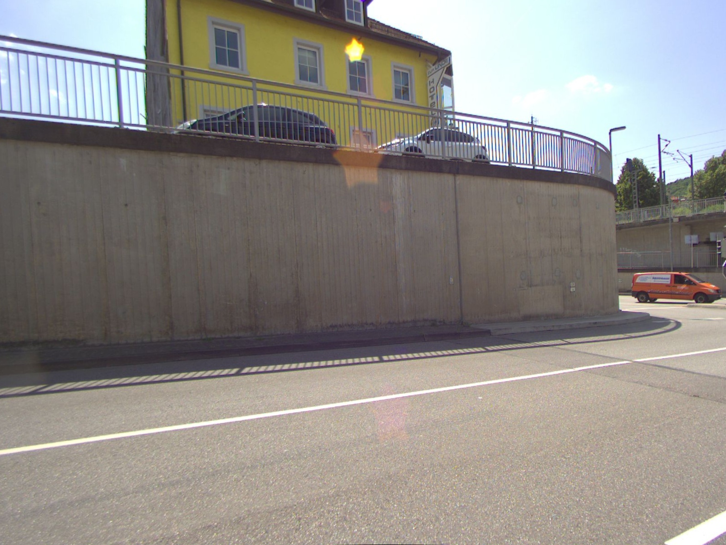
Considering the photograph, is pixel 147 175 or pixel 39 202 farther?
pixel 147 175

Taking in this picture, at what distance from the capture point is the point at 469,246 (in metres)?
12.0

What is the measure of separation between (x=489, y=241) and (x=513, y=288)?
1.63 meters

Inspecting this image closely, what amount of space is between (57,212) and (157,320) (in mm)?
2362

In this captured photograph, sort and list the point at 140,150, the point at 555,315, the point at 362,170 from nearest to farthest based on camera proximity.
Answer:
the point at 140,150 < the point at 362,170 < the point at 555,315

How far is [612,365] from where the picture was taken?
22.7 feet

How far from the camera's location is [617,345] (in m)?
8.89

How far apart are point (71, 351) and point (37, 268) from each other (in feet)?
5.05

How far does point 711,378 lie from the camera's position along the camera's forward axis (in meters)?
6.06

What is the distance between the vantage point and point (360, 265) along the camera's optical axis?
34.4 feet

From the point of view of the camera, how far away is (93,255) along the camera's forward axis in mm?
8129

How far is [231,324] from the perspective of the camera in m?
9.16

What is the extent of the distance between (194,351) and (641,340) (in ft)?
30.0

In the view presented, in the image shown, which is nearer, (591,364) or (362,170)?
(591,364)

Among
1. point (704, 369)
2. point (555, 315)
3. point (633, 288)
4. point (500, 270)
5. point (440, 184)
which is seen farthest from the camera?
point (633, 288)

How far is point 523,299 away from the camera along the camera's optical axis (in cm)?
1304

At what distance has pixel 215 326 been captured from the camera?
356 inches

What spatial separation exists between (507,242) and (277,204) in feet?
22.1

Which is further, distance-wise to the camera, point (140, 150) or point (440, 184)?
point (440, 184)

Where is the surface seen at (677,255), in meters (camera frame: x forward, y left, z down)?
(37.17, -27.39, -1.40)

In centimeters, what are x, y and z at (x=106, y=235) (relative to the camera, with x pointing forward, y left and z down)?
(824, 452, -62)

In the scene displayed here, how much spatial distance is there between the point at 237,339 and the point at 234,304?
81cm

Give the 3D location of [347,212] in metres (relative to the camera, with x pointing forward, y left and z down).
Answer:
(10.35, 0.34, -1.32)
